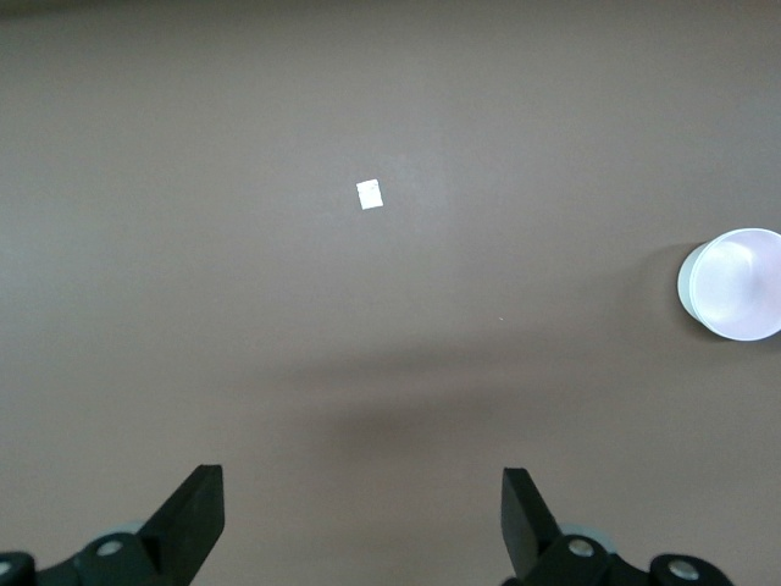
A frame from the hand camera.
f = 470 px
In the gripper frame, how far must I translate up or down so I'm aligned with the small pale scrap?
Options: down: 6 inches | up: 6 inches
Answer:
up: 6 inches
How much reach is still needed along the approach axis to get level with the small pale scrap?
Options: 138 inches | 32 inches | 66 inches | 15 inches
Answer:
15 inches
